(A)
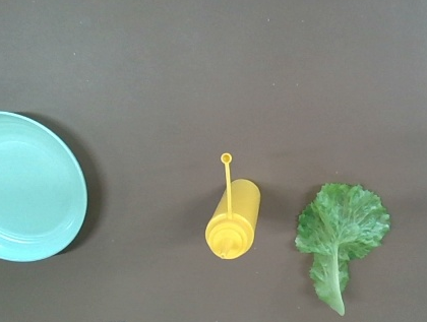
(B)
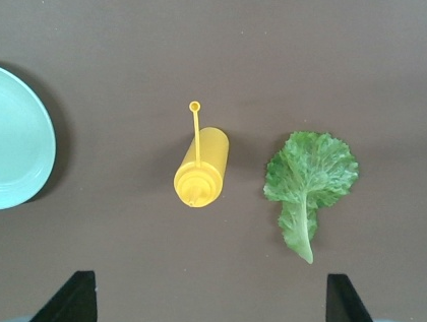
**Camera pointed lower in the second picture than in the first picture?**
yes

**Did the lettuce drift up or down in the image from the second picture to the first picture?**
down

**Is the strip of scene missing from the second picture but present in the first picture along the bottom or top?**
top

